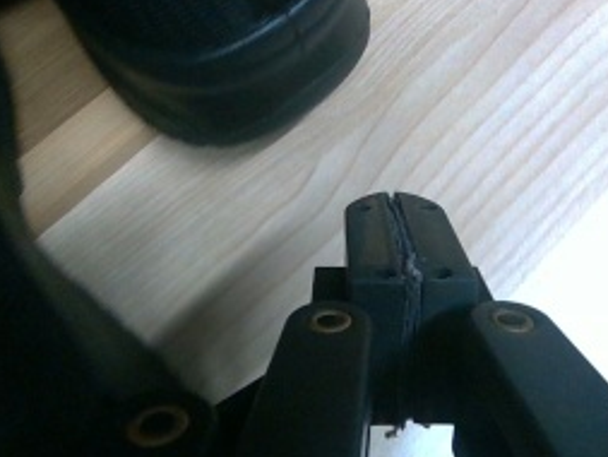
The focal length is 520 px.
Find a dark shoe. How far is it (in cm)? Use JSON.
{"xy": [219, 18], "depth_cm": 12.9}
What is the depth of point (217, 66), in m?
0.136
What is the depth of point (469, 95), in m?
0.189
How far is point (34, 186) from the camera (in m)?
0.173
